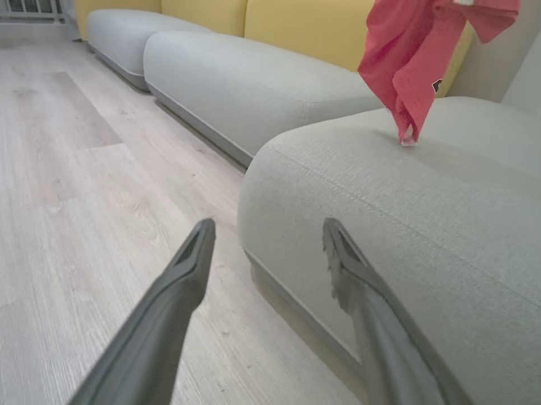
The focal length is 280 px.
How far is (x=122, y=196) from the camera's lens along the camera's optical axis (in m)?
0.84

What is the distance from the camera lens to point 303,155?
452 mm

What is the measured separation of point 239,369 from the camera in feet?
1.65

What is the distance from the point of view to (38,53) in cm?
207.4

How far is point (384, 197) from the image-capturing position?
370 millimetres

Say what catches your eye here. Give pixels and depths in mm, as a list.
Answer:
- seat [425,225]: 339 mm

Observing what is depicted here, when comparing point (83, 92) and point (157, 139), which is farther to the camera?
point (83, 92)

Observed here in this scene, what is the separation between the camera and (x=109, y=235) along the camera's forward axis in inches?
28.03

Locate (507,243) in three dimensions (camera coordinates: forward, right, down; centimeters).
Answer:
(31.3, 28.0, 4.9)

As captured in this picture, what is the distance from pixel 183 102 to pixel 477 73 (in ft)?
3.98

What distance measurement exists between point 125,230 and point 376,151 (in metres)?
0.65

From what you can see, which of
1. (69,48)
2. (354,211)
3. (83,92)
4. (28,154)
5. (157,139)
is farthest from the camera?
(69,48)

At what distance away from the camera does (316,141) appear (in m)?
0.48

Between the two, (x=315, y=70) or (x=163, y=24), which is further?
(x=163, y=24)

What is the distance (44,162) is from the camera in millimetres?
928

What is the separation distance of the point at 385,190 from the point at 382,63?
18.7cm

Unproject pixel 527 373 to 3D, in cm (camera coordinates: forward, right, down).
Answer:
(27.1, 26.7, 18.0)

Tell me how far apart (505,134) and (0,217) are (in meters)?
1.26
